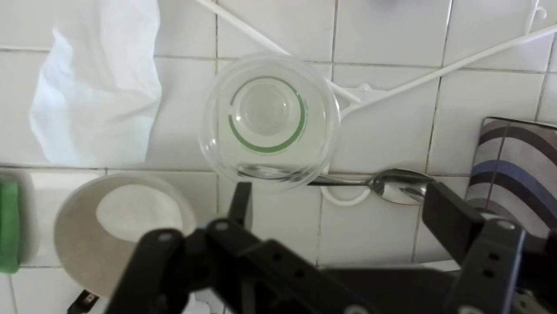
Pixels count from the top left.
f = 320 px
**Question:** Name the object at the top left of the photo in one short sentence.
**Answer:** It is a crumpled white sheet that looks like a tissue or paper towel.

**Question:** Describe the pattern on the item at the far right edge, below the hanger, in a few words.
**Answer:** Curved stripes in dark and light tones.

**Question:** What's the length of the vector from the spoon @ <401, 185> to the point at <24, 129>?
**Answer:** 14.8 inches

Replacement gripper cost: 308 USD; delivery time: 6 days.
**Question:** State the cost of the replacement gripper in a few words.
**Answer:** 308 USD

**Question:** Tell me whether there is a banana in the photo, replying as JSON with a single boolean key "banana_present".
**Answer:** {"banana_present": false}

